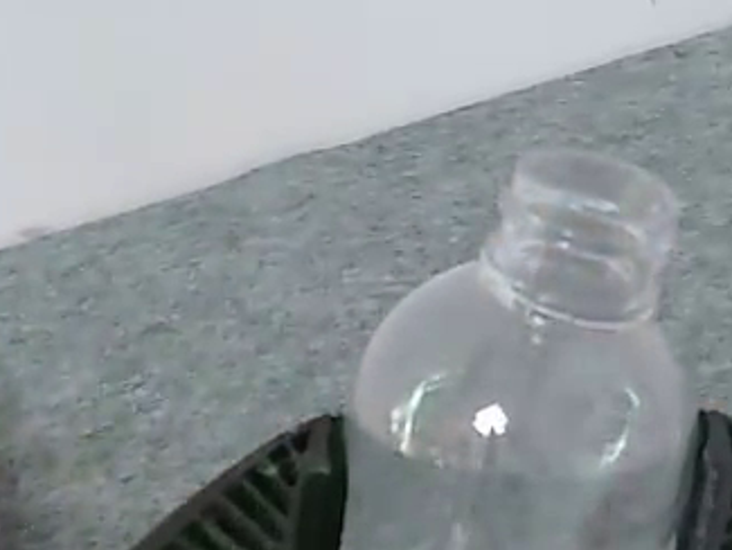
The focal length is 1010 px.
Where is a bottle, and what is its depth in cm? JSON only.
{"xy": [516, 431], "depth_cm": 12.4}
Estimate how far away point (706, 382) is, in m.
0.350
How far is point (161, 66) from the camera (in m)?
0.455
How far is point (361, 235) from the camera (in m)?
0.440
